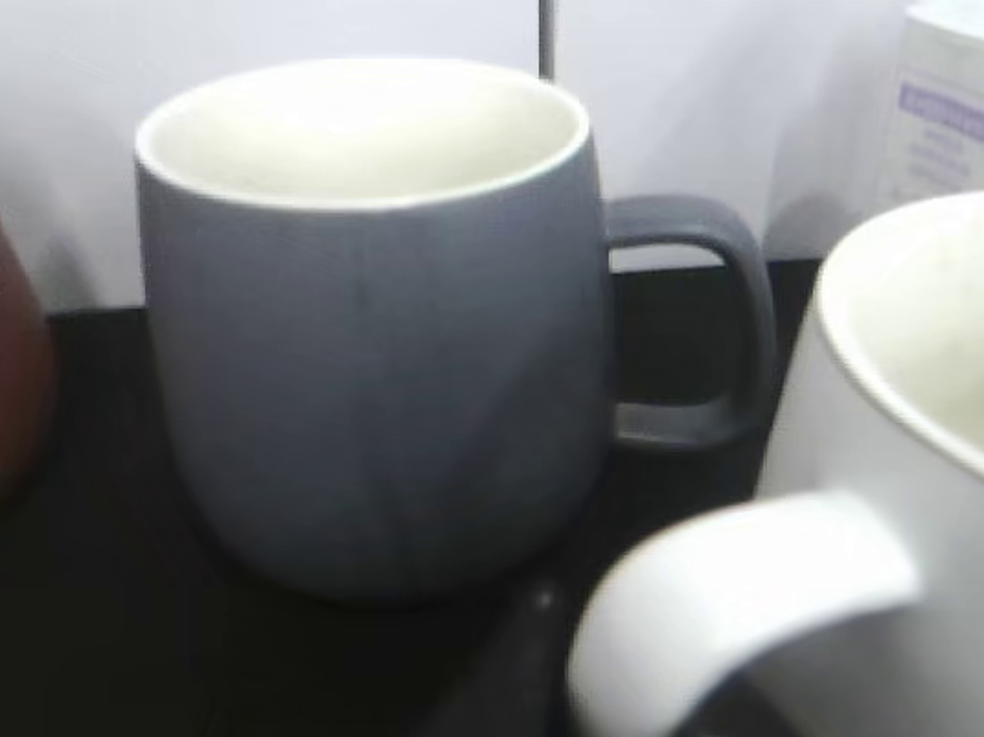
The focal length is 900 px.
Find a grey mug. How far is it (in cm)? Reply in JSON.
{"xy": [379, 331], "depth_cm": 14.3}
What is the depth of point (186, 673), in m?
0.162
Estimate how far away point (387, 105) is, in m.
0.193
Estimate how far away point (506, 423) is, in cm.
16.0
